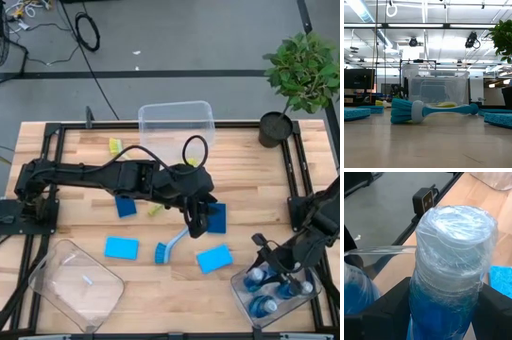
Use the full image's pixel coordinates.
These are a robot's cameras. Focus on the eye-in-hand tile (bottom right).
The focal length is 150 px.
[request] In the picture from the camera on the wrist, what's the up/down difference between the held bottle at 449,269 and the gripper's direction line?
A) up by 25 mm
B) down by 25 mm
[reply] A)
